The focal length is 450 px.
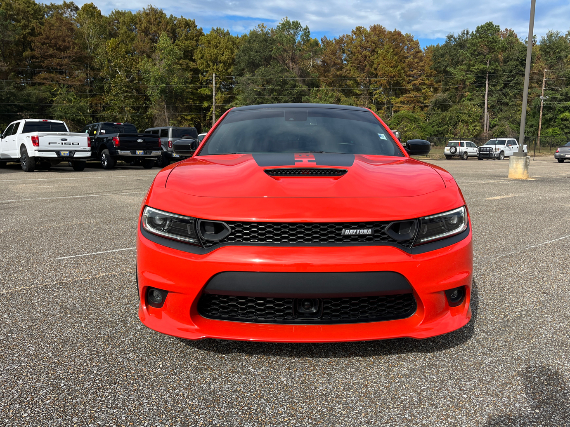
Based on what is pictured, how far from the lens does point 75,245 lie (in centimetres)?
528

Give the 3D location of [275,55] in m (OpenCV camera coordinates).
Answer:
(-1.33, -23.38, 65.06)

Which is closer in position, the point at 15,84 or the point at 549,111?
the point at 15,84

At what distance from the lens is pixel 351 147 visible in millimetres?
3467

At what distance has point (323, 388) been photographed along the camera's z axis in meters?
2.21

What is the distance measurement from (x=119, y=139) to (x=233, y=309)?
1759 centimetres

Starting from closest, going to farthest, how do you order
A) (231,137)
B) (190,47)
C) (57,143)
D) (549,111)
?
(231,137) < (57,143) < (549,111) < (190,47)

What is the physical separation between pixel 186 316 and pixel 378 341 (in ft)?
3.87

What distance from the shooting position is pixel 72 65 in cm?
5138

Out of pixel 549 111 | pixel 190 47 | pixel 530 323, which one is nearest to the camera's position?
pixel 530 323

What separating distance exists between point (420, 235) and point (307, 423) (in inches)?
40.9

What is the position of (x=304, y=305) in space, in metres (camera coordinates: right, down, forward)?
(0.10, 0.46, 2.23)

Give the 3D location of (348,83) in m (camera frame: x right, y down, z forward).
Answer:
(10.65, -21.67, 73.31)

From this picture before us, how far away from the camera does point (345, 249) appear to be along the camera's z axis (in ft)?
7.00

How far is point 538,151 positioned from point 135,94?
46166mm

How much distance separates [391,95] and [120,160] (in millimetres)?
57822

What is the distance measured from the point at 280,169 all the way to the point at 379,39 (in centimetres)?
7716

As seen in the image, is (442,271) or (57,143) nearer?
(442,271)

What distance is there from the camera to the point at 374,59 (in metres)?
70.8

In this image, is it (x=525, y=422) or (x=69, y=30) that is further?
(x=69, y=30)

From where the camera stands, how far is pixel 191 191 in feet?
7.96

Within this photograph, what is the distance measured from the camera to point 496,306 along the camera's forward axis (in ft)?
10.9

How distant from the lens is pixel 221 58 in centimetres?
6895
